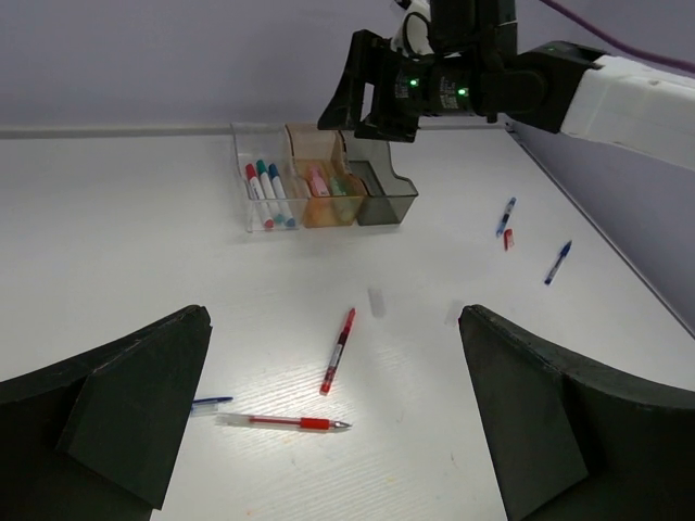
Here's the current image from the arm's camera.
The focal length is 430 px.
How far into the scene is the spot at pixel [554, 289], counting from the camera, in mm? Number only.
660
How far back from the lens is the spot at pixel [264, 66], in mm? Number only.
663
Compared with the spot at pixel [627, 99], is the spot at pixel [371, 149] farther from the camera? Yes or no?
Yes
Work out which of the spot at pixel [622, 414] and the spot at pixel [370, 256] is closer to the camera.
spot at pixel [622, 414]
what is distance of the spot at pixel [555, 254] to the camera
(Unit: mm) Number only.
715
